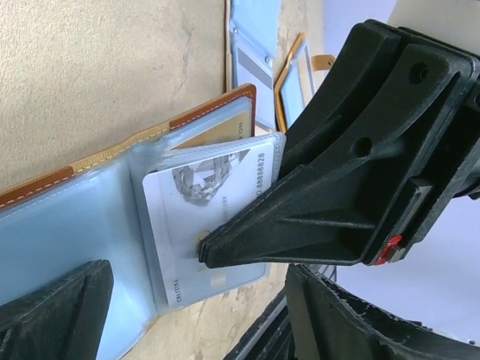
Distance from the fingertips to the white card: 31 millimeters.
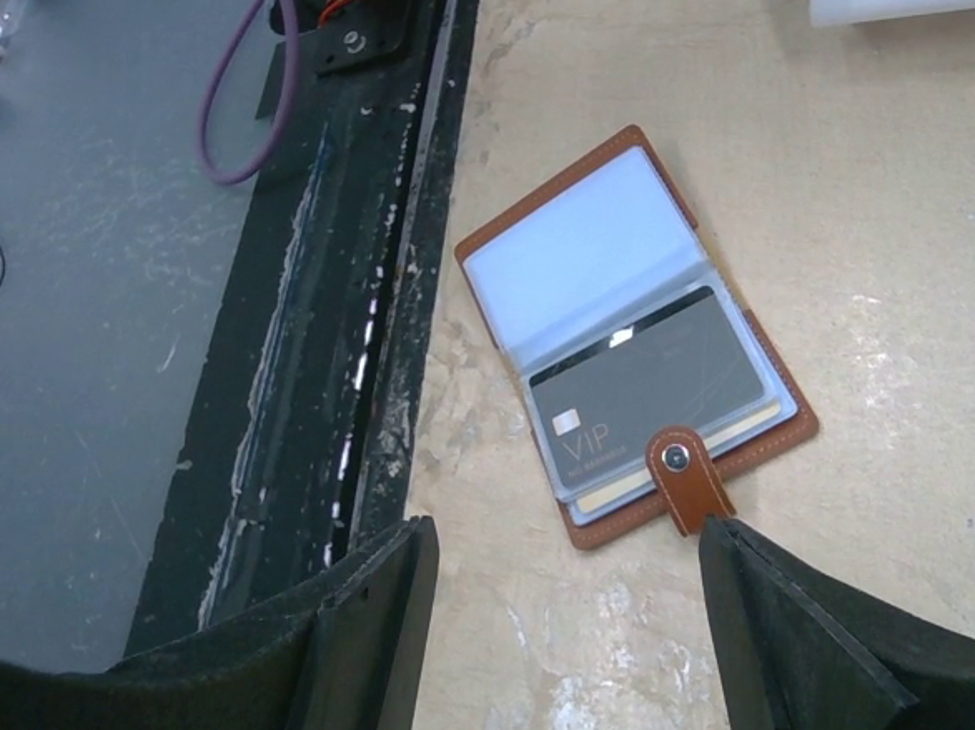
Distance from the fingertips to the dark credit card at pixel (x=666, y=374): 142 millimeters.
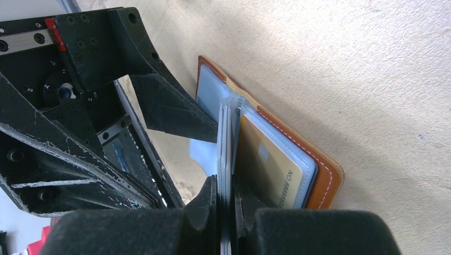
Distance from the fingertips to the gold card: 30 millimeters.
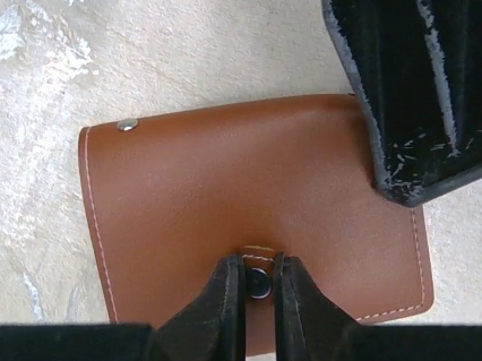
Distance from the fingertips to the bare silver stud at pixel (x=128, y=123): 55 millimeters.
